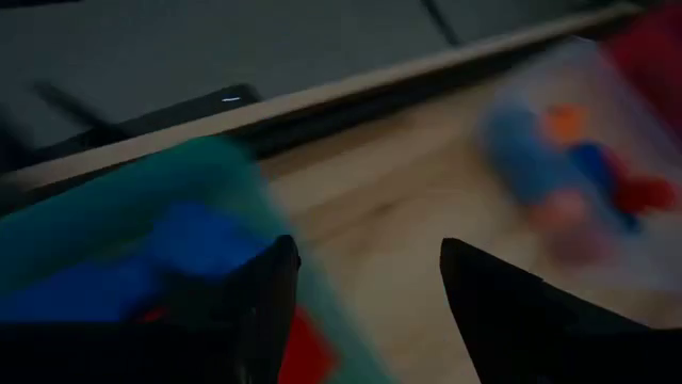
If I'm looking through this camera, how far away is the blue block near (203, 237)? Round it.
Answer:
~17 cm
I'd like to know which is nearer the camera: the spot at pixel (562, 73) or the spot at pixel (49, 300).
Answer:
the spot at pixel (49, 300)
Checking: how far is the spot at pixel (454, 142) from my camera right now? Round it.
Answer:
~29 cm
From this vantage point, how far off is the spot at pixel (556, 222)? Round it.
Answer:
~27 cm
